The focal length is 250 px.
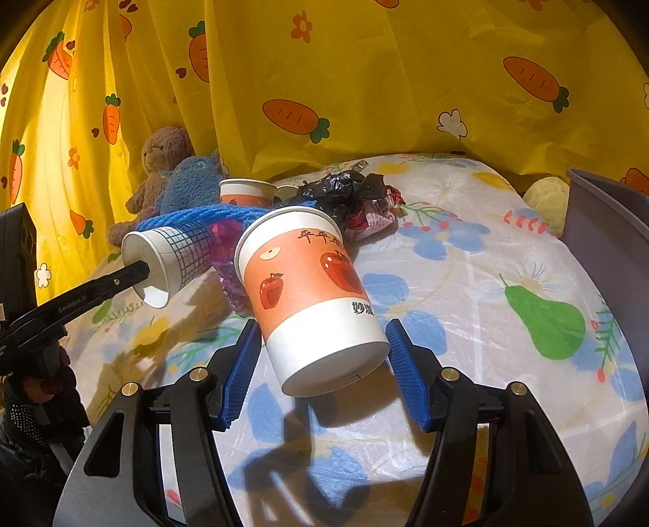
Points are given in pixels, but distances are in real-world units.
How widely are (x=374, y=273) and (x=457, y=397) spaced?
17.4cm

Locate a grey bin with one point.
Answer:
(604, 218)

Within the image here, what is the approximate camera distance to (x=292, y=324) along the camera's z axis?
0.312 ft

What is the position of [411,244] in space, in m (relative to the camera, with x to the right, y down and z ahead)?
(0.094, -0.022, 0.251)

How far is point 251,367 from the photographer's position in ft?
0.31

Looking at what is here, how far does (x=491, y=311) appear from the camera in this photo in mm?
156

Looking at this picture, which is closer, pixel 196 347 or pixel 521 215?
pixel 196 347

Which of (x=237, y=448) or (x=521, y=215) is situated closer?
(x=237, y=448)

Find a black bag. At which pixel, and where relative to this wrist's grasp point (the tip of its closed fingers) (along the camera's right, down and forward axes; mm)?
(341, 190), offset (18, -111, 112)

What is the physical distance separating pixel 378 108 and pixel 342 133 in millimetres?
112

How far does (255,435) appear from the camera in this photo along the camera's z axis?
12.8 cm

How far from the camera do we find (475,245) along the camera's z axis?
0.22 metres

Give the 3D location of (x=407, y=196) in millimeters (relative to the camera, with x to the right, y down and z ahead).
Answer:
(121, -99, 334)

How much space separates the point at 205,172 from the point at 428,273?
1.762ft

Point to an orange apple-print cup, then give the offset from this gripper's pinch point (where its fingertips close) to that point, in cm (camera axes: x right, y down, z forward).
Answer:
(312, 295), offset (-0.5, -2.4, -3.0)

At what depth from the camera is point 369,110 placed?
408 mm

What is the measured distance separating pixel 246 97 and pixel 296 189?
1.072 feet

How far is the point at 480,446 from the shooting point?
86mm

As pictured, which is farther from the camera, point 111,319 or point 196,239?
point 111,319

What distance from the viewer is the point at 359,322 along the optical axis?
0.10 m
